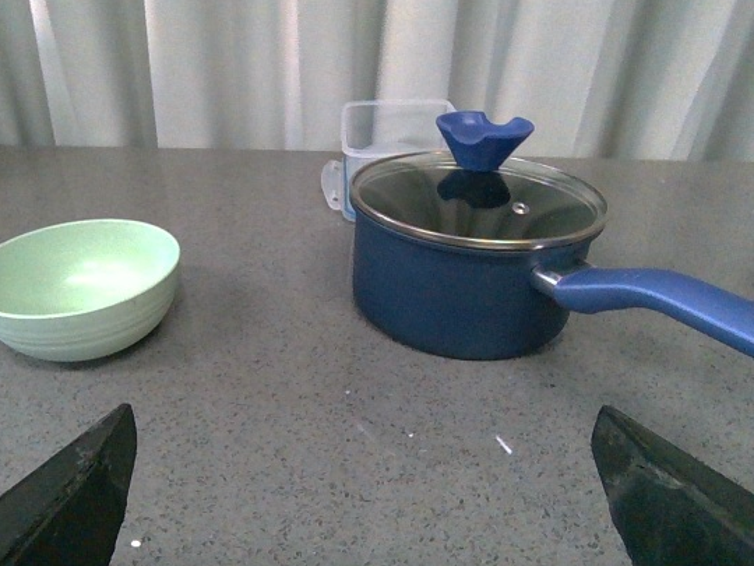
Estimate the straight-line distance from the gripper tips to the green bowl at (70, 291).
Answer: Roughly 37.2 centimeters.
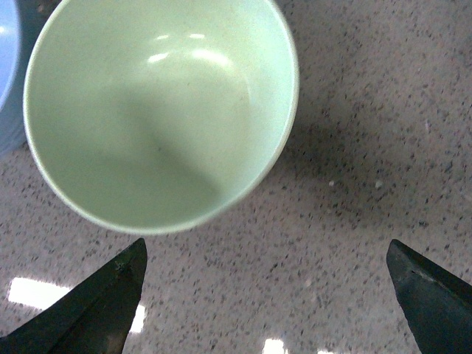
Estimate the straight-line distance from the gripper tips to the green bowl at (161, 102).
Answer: Roughly 13.2 centimeters.
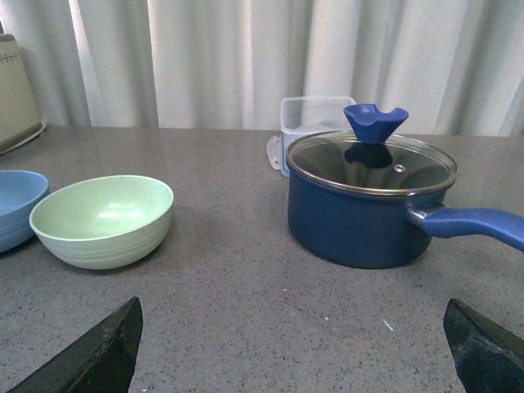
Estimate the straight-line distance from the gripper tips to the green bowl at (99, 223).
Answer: Roughly 37.1 centimeters.
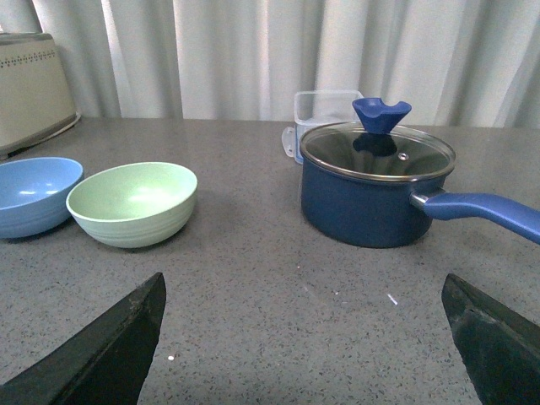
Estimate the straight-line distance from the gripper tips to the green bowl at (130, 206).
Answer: Roughly 37.0 centimeters.
